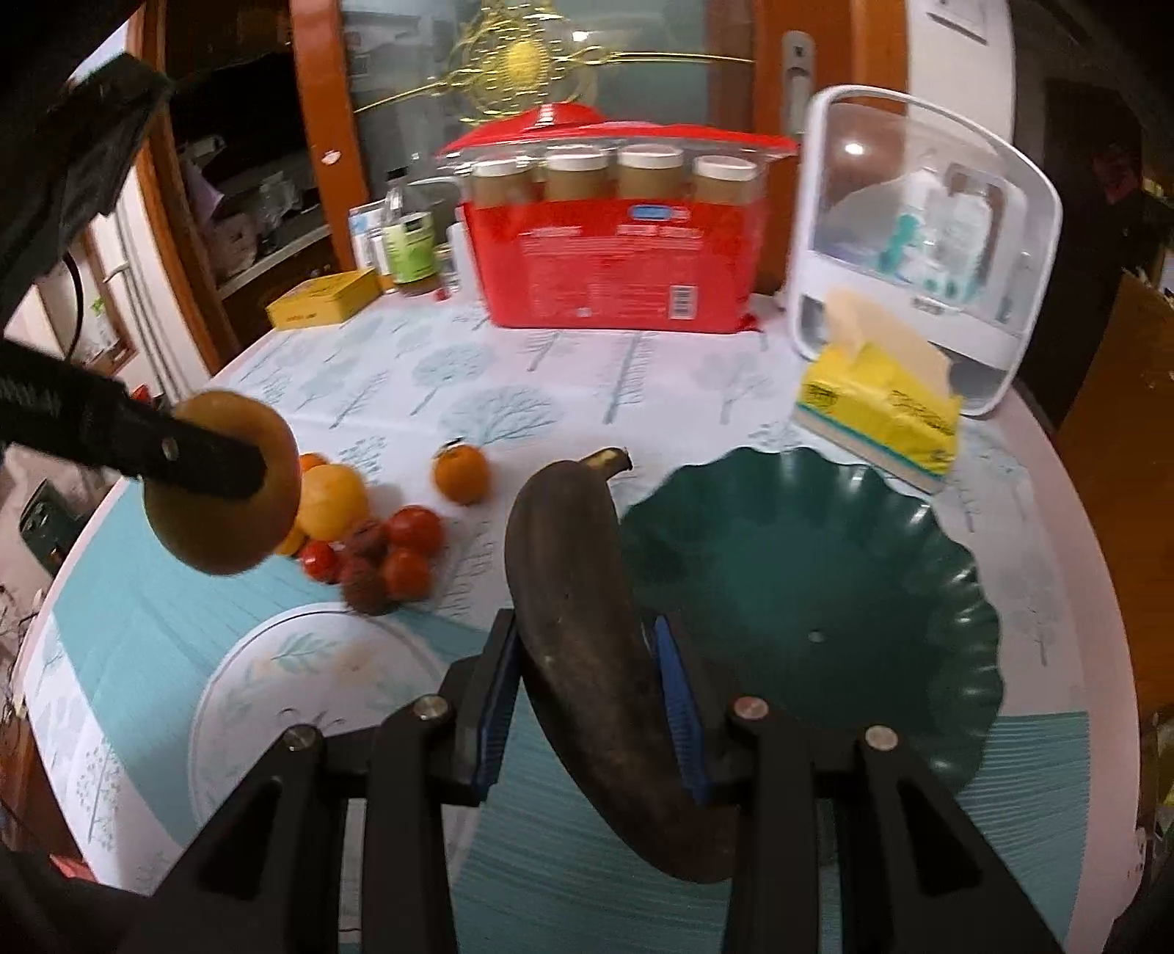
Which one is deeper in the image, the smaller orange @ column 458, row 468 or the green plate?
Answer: the smaller orange
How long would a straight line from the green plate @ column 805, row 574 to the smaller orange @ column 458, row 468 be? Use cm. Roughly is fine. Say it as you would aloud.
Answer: twenty-two centimetres
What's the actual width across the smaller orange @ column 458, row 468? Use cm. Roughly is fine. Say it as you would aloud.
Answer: four centimetres
